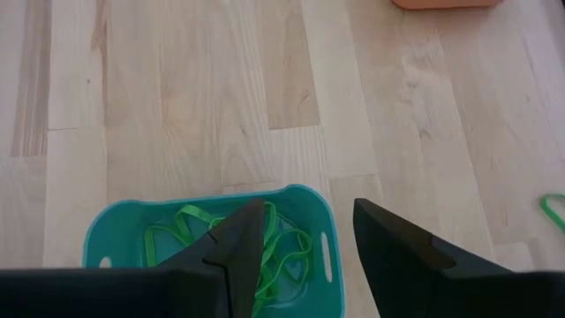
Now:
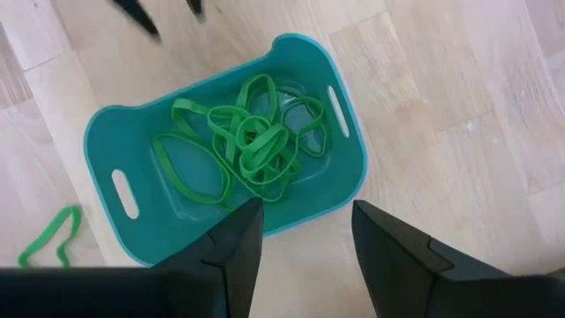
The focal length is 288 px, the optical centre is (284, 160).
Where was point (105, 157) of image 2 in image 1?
[102, 244]
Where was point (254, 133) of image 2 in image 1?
hidden
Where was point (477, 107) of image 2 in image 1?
hidden
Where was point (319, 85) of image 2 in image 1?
[313, 225]
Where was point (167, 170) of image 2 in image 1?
[149, 262]
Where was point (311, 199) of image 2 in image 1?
out of view
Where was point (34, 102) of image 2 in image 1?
[45, 160]
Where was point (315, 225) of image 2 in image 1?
out of view
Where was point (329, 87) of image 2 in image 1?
[323, 233]
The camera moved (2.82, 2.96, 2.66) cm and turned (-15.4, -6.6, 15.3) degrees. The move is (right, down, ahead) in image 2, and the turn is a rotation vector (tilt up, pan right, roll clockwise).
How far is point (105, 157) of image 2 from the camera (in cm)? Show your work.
Match in image 1: (102, 244)
Lens distortion: small
Corrected for the turn = (102, 244) rotated by (15.4, 6.6, -15.3) degrees = (169, 198)
Shift in x = 169 - 105 = 64 px
Pixels from centre = 169 - 284 = -115 px
Depth = (focal length × move right - pixels from centre × move ahead) / shift = (288 × 2.82 - (-115) × 2.66) / 64 = (812.16 - (-305.9)) / 64 = 1118.06 / 64 = 17.5 cm
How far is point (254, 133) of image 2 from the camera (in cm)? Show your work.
Match in image 1: hidden, so can't triangulate
Depth ≈ 20.4 cm
